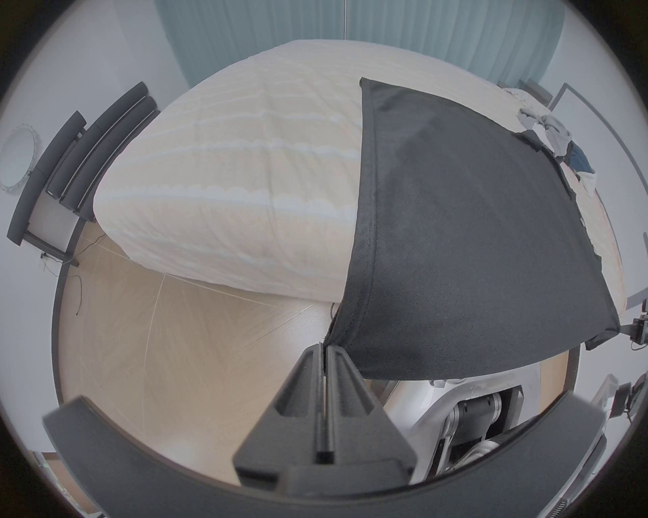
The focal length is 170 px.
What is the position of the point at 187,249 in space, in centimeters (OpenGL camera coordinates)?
(-18.7, 1.3, -20.3)

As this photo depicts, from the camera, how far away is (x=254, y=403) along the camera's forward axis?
1.405ft

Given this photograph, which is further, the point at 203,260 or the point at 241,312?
the point at 241,312

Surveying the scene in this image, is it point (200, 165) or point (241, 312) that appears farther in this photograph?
point (241, 312)

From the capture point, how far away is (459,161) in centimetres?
14.6

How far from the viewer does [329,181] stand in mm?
155

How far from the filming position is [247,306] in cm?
53.8

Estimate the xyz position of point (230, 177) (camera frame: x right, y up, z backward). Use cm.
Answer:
(-9.8, 8.5, -16.0)

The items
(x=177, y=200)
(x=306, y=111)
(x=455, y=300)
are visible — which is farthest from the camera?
(x=306, y=111)

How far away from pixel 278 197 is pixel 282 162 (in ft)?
0.145

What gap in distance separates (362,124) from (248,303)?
560mm

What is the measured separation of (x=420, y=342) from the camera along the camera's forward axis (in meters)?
0.111

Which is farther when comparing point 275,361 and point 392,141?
point 275,361

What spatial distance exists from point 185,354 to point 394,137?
813 mm

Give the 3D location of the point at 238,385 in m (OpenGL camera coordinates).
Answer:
(-0.269, -0.402, -0.449)

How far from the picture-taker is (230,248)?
7.05 inches

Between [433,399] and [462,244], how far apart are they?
0.291 m

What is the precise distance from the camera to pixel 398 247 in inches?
4.97

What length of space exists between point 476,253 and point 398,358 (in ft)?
0.351

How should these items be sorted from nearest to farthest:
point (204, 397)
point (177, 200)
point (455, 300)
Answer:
point (455, 300) → point (177, 200) → point (204, 397)

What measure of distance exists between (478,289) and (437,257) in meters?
0.046

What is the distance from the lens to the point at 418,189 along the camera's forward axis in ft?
0.452

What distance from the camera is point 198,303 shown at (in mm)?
542
